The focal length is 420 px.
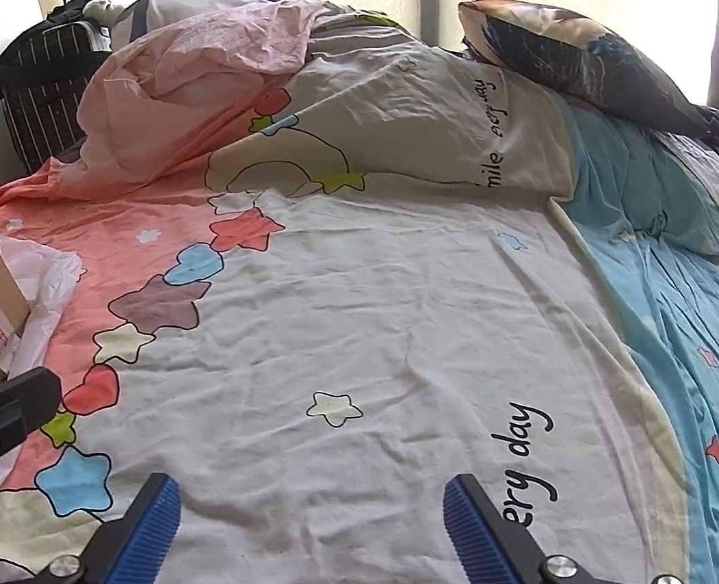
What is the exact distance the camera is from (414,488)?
0.706 ft

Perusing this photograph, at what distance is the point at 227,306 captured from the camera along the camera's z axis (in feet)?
1.089

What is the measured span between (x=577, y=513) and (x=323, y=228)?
338 millimetres

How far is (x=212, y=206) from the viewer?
0.465 meters

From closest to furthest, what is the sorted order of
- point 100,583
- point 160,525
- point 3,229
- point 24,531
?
1. point 100,583
2. point 160,525
3. point 24,531
4. point 3,229

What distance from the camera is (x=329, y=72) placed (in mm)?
507

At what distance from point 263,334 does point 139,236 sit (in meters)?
0.231

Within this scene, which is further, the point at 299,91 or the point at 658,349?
the point at 299,91

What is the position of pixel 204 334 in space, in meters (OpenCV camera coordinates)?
(-0.119, 0.030, 0.308)

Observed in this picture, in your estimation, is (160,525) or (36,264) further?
(36,264)

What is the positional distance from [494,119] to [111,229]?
19.34 inches

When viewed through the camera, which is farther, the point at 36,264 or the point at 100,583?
the point at 36,264

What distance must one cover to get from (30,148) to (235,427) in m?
1.019

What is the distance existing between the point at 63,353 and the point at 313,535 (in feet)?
0.847

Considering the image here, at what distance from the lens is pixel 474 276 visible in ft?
1.216

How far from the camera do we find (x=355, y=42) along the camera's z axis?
0.533 metres

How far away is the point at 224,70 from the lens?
1.627ft

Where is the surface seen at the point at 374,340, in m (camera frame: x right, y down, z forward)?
(0.011, 0.035, 0.305)

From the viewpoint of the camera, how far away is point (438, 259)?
387 mm

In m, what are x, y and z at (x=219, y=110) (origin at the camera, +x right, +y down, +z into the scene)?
(-0.177, -0.251, 0.507)

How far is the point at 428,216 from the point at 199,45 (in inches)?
14.26

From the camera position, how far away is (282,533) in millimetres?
193

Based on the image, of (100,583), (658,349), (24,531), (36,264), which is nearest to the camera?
(100,583)
